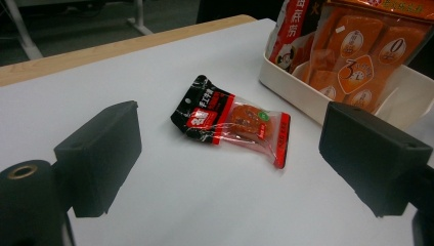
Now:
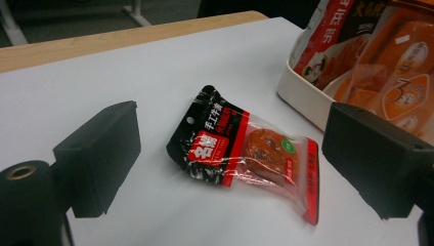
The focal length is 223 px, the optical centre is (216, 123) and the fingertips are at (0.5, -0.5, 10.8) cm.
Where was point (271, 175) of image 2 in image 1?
[248, 135]
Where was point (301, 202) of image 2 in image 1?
[272, 154]
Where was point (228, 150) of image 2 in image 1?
[216, 119]
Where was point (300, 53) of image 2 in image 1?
[272, 46]
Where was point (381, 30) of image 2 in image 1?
[324, 23]
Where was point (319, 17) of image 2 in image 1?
[283, 17]
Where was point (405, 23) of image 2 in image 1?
[341, 17]
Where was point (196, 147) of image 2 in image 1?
[193, 118]
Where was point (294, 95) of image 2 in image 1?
[271, 80]
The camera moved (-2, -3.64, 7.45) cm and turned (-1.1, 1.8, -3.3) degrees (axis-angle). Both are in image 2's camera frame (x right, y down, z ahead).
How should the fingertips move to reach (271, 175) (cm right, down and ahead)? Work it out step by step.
Match in image 1: (248, 135)
Lens distortion: small
With the camera's turn undone = (248, 135) rotated by (1.1, -1.8, 3.3) degrees = (240, 132)
Shift in y = 132 − 175 = -43 px
Pixels from centre = 132 − 123 = 9 px
Depth = (focal length × move down − pixels from centre × move ahead) / shift = (223 × (-3.64) − 9 × 7.45) / (-43) = (-811.72 − 67.05) / (-43) = -878.77 / (-43) = 20.4 cm
Right of the camera = (x − centre x) × depth / focal length = (271 − 216) × 20.4 / 223 = 5.0 cm
Down from the camera = (y − centre y) × depth / focal length = (175 − 123) × 20.4 / 223 = 4.8 cm
From the fingertips = (right, down, depth) − fingertips = (5.0, 4.8, 20.4) − (0.5, -0.5, 10.8) = (4.5, 5.3, 9.6) cm
Is that point where the fingertips would close? no
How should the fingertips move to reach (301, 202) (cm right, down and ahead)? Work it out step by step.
Match in image 1: (272, 154)
Lens distortion: small
With the camera's turn undone = (272, 154) rotated by (1.1, -1.8, 3.3) degrees = (263, 152)
Shift in y = 152 − 202 = -50 px
Pixels from centre = 152 − 123 = 29 px
Depth = (focal length × move down − pixels from centre × move ahead) / shift = (223 × (-3.64) − 29 × 7.45) / (-50) = (-811.72 − 216.05) / (-50) = -1027.77 / (-50) = 20.6 cm
Right of the camera = (x − centre x) × depth / focal length = (301 − 216) × 20.6 / 223 = 7.9 cm
Down from the camera = (y − centre y) × depth / focal length = (202 − 123) × 20.6 / 223 = 7.3 cm
From the fingertips = (right, down, depth) − fingertips = (7.9, 7.3, 20.6) − (0.5, -0.5, 10.8) = (7.4, 7.8, 9.8) cm
Is that point where the fingertips would close? no
